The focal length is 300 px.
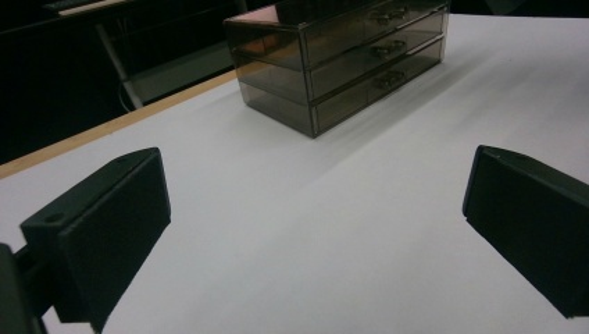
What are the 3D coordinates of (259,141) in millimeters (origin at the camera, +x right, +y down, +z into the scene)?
(-37, -27, 317)

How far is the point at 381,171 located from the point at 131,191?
0.683ft

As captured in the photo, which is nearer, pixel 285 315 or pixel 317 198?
pixel 285 315

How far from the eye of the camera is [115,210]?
0.066m

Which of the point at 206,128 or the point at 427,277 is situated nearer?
the point at 427,277

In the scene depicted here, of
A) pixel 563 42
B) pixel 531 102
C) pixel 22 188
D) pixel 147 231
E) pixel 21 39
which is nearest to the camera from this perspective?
pixel 147 231

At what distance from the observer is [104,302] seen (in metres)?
0.062

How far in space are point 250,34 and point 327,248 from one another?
0.217 metres

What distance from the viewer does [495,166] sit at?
0.076m

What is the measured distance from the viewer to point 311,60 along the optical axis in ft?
0.865

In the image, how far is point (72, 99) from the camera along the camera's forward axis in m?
1.519

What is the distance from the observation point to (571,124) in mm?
258

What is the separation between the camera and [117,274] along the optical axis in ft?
0.216

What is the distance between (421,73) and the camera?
0.380 metres

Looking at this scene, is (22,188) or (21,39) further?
(21,39)

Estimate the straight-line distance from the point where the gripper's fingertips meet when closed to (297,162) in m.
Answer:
0.165

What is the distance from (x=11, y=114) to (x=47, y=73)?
0.839 feet

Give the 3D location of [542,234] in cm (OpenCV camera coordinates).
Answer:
(5.5, 1.5, 6.7)

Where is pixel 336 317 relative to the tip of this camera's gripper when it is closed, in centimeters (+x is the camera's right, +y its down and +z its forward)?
(1.3, 7.8, 4.8)

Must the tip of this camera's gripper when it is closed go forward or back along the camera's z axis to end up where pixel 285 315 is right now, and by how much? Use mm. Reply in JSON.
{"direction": "forward", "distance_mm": 54}

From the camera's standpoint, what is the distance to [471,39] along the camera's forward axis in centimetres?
46.1

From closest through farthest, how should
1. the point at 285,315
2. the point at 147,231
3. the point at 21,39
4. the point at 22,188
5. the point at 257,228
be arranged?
the point at 147,231 < the point at 285,315 < the point at 257,228 < the point at 22,188 < the point at 21,39

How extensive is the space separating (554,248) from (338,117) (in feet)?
0.842

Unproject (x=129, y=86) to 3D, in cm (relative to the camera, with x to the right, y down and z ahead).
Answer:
(-82.7, -40.3, 150.5)

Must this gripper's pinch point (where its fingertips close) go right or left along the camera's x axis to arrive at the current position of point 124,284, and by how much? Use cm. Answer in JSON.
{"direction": "left", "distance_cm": 4.9}

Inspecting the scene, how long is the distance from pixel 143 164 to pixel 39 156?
0.409 meters

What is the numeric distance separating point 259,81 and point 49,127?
1.686 m
